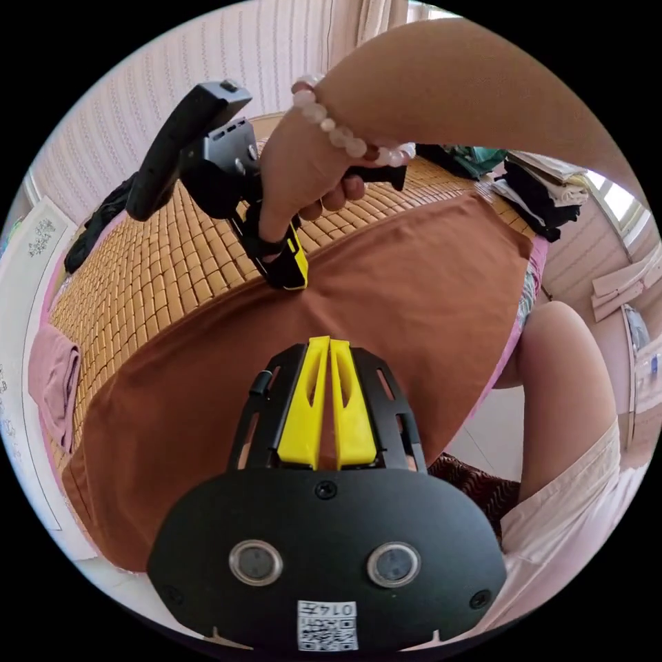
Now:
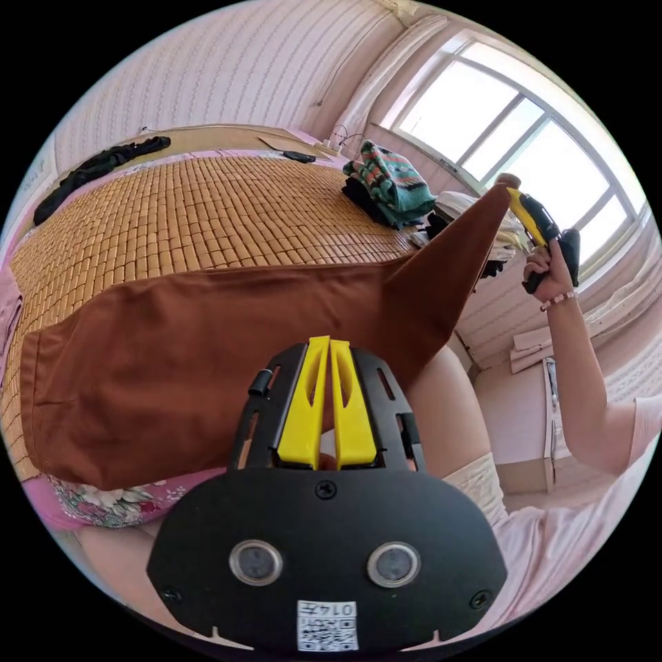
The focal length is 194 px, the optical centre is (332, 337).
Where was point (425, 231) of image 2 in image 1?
[502, 179]
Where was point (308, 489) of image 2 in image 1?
on the gripper
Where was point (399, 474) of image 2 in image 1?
on the gripper
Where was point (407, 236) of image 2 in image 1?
[487, 186]
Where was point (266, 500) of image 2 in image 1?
on the gripper
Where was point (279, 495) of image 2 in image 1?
on the gripper
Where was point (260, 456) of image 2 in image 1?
on the gripper
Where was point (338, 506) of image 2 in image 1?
on the gripper
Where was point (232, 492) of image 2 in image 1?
on the gripper
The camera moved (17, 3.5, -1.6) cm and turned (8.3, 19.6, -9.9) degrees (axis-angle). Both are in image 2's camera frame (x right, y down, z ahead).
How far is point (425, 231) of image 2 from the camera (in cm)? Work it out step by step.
Match in image 1: (502, 179)
Lens distortion: too large to triangulate
Depth by eye: about 76.5 cm
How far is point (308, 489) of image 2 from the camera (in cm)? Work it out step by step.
Match in image 1: it moves with the camera, so can't triangulate
Depth by eye: about 4.5 cm
